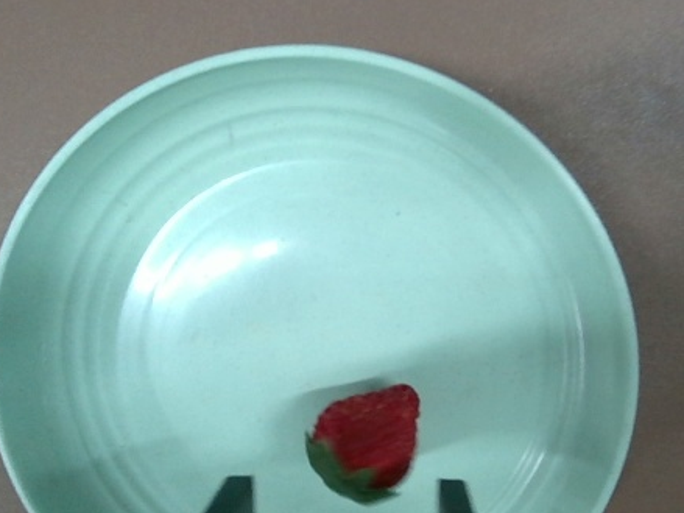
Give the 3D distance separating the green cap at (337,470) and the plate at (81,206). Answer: 0.111m
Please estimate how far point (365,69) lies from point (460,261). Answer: 0.066m
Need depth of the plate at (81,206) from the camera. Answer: 0.191m
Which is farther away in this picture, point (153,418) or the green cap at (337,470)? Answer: point (153,418)
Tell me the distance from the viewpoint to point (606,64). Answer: 0.187m
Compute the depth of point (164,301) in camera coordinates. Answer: 0.204m
